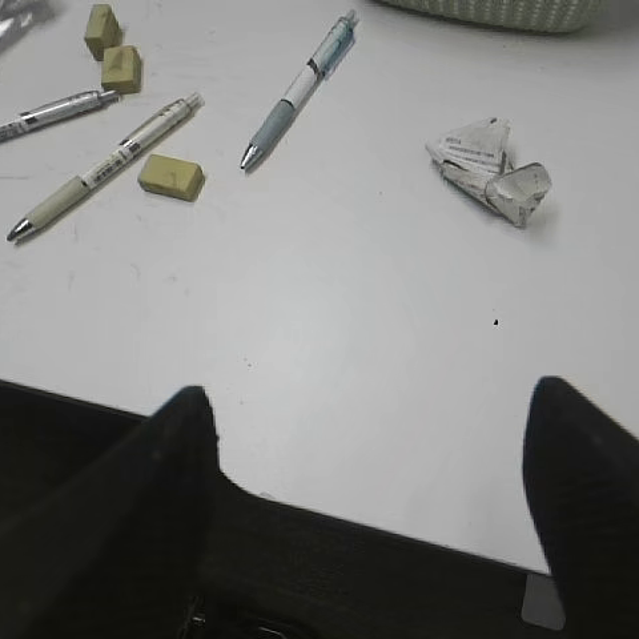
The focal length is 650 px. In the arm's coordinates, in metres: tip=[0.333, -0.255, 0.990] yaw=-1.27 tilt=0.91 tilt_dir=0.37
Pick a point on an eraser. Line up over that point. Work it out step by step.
Eraser: pixel (167, 176)
Spot straight below the gripper: (421, 606)
Offset right in the image: about -0.134 m
Offset up in the image: about 0.211 m
Image right, in the arm's axes = (cos(yaw), sin(yaw)) = (cos(-1.27), sin(-1.27)) = (0.296, -0.955)
Image up, in the arm's axes = (-sin(yaw), cos(yaw)) = (0.955, 0.296)
Move = offset right * image right + offset up * image up = -0.134 * (0.296, -0.955) + 0.211 * (0.955, 0.296) = (0.162, 0.190) m
Target = tip + move = (0.333, -0.255) + (0.162, 0.190) = (0.495, -0.065) m
Distance to move = sqrt(0.162^2 + 0.190^2) = 0.250 m
Lined up to begin with (within 0.02 m)? 0.250 >= 0.02, so no
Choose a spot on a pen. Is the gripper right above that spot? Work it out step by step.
Pen: pixel (80, 187)
Spot straight below the gripper: (421, 606)
Offset right in the image: about -0.186 m
Offset up in the image: about 0.207 m
Image right, in the arm's axes = (cos(yaw), sin(yaw)) = (cos(-1.27), sin(-1.27)) = (0.296, -0.955)
Image up, in the arm's axes = (-sin(yaw), cos(yaw)) = (0.955, 0.296)
Move = offset right * image right + offset up * image up = -0.186 * (0.296, -0.955) + 0.207 * (0.955, 0.296) = (0.143, 0.239) m
Target = tip + move = (0.333, -0.255) + (0.143, 0.239) = (0.476, -0.016) m
Distance to move = sqrt(0.143^2 + 0.239^2) = 0.279 m
Lined up (within 0.02 m)? 0.279 >= 0.02, so no
